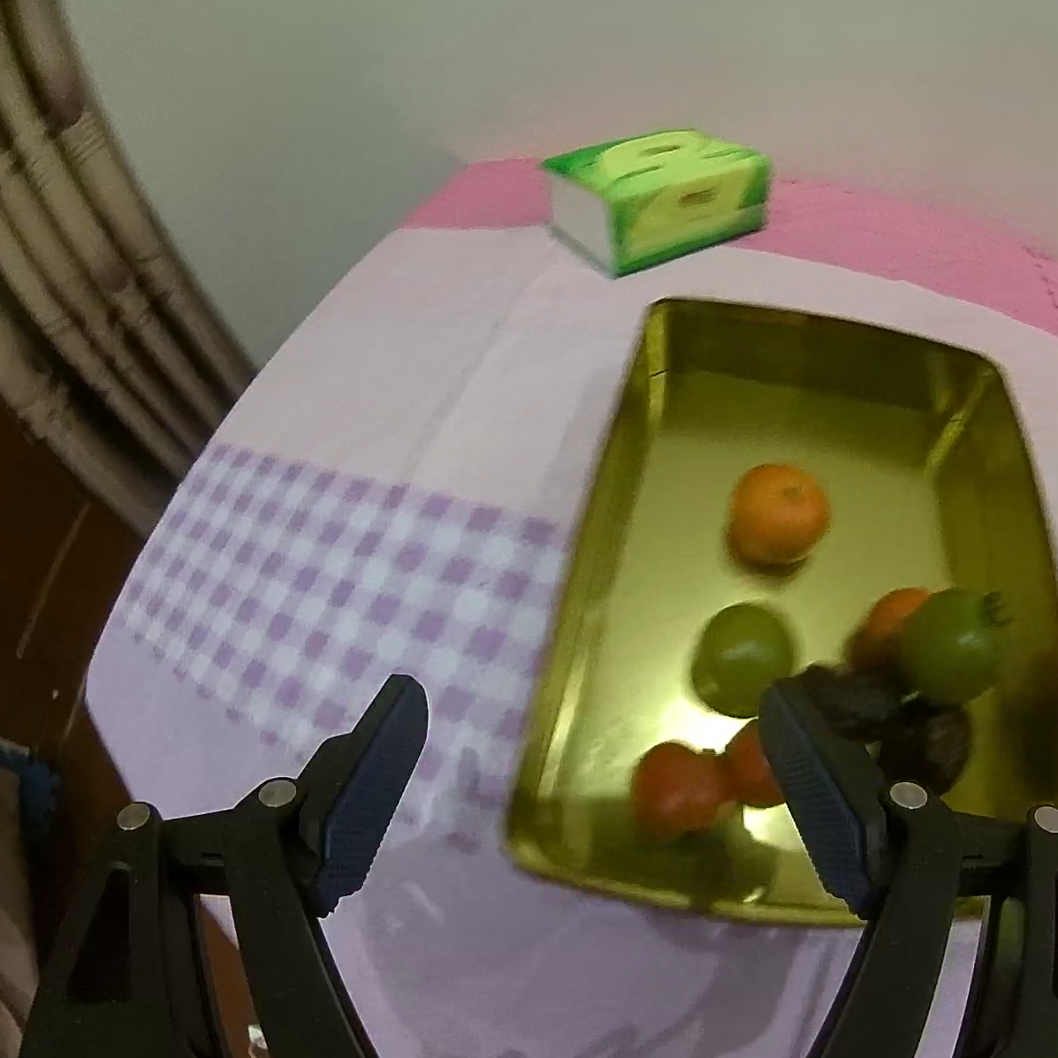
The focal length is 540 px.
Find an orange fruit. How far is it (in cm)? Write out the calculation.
Pixel: (776, 502)
Endpoints: (774, 566), (784, 464)
Size in pixels = sqrt((784 - 774)^2 + (566 - 464)^2) = 102 px
Actual size ≈ 3.9 cm
Distance from the camera = focal length * actual size / size in pixels = 540 * 3.9 / 102 = 20.6 cm
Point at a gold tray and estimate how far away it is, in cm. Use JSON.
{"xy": [909, 434], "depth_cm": 23.3}
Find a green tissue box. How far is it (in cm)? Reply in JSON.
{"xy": [634, 203], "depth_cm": 27.8}
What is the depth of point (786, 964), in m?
0.13
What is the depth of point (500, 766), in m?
0.18
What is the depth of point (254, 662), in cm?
21.4
